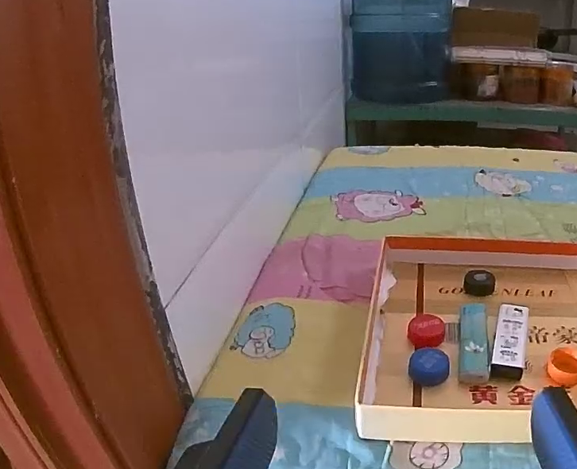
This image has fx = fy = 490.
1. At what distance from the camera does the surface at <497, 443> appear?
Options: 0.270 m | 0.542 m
0.270 m
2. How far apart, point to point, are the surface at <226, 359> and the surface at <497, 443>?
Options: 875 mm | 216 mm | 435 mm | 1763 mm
216 mm
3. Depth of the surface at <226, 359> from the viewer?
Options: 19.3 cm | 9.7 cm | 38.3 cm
38.3 cm
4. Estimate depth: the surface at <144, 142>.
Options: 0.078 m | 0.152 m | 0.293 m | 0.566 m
0.293 m
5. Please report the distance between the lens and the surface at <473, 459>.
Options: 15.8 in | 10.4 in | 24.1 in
10.4 in
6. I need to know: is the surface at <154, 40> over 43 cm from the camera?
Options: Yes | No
No
